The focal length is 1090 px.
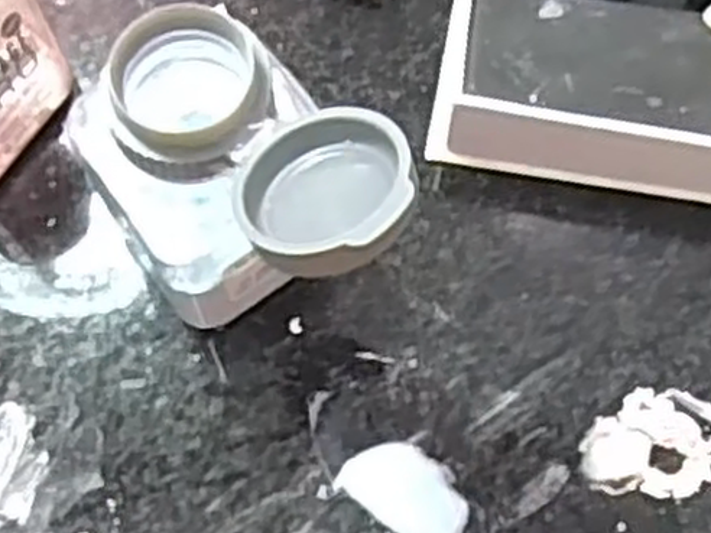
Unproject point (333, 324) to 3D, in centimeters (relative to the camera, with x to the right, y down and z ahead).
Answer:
(-0.5, 1.3, 23.6)

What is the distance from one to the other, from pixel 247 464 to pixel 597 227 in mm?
92

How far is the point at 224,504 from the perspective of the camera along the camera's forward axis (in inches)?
8.78

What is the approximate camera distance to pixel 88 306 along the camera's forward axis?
9.34 inches

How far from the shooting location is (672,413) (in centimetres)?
22.8

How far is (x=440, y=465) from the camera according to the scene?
22.6cm

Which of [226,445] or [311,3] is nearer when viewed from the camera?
[226,445]

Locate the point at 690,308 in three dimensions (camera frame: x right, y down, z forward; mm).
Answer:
(71, 9, 237)

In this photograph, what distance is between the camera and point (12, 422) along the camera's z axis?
0.750 ft

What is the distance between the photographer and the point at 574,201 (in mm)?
245

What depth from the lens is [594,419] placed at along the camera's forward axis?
0.230 metres

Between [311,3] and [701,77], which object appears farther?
[311,3]

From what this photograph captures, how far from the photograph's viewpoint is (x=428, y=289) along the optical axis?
0.239 m

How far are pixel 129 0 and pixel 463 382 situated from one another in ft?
0.406

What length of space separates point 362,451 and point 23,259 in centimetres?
8.8

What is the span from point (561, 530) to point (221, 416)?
7.3cm

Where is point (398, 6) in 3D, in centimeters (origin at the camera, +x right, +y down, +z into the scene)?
(1.0, -6.3, 26.3)

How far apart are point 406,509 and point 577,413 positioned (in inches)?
1.61

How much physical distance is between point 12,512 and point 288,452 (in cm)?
5.9

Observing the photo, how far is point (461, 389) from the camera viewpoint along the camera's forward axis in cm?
23.2
